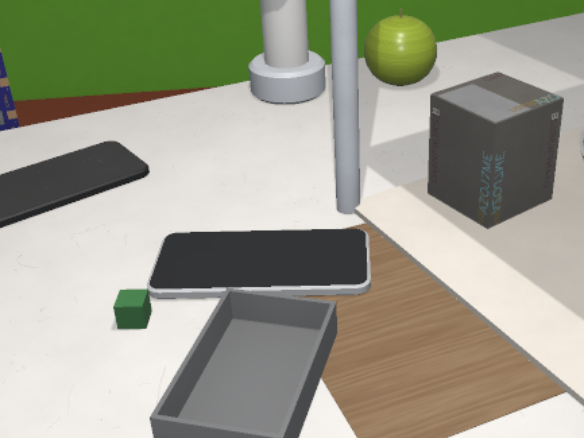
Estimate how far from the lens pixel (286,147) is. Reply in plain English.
Close to 73.9 centimeters.

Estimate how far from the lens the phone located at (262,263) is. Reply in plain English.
Close to 56.8 centimeters.

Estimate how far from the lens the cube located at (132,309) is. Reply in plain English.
Close to 52.1 centimeters.

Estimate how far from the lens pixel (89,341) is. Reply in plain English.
Close to 52.2 centimeters.

